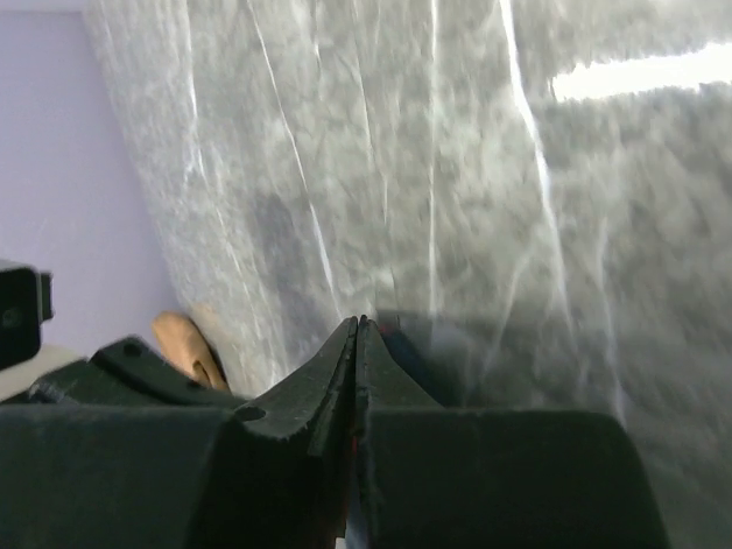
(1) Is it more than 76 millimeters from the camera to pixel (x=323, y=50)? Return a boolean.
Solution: True
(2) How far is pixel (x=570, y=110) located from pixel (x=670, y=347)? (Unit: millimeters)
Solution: 41
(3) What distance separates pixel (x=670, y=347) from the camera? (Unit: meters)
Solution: 0.070
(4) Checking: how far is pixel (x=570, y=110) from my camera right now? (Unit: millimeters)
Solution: 71
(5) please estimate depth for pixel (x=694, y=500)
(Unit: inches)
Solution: 3.0
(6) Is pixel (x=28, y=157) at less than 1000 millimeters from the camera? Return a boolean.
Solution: True
